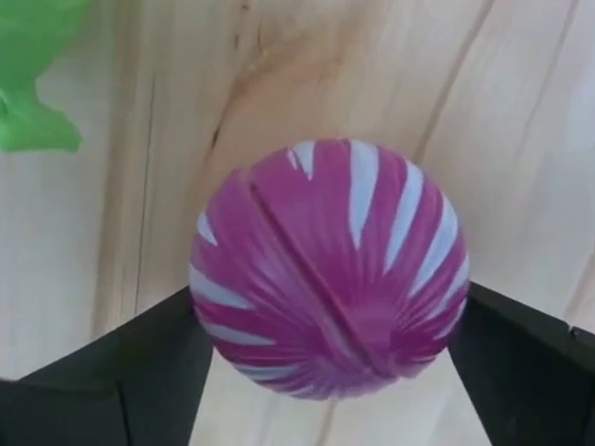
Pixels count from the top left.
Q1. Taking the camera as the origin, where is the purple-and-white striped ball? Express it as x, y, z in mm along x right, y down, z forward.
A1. 7, 7, 69

